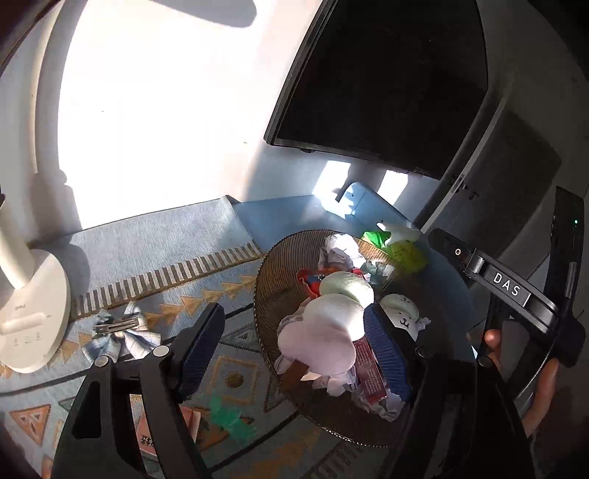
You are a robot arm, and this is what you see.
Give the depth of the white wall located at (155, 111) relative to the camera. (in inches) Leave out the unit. 7.6
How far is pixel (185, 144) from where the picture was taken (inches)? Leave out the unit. 10.0
